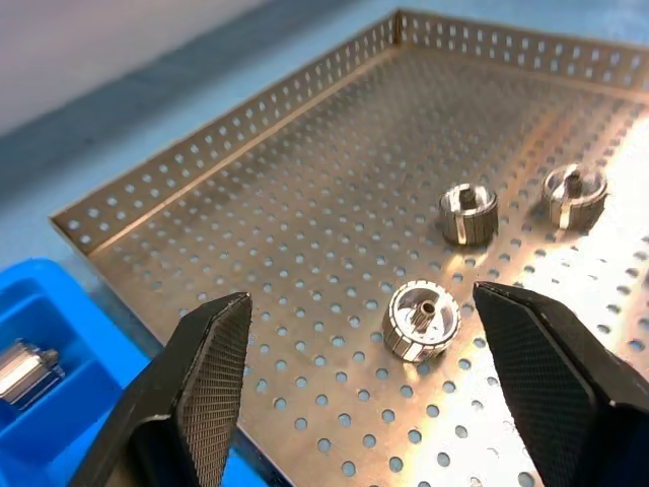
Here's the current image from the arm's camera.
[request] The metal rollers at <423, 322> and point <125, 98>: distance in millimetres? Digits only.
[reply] 425
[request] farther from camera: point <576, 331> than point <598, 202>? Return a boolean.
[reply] False
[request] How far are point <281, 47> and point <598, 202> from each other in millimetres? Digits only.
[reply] 400
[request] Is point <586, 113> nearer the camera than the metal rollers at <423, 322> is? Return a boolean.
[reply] False
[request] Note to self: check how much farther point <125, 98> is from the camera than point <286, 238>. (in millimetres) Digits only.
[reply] 176
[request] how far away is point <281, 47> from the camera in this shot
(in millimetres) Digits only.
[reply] 491
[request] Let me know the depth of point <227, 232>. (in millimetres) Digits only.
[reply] 289
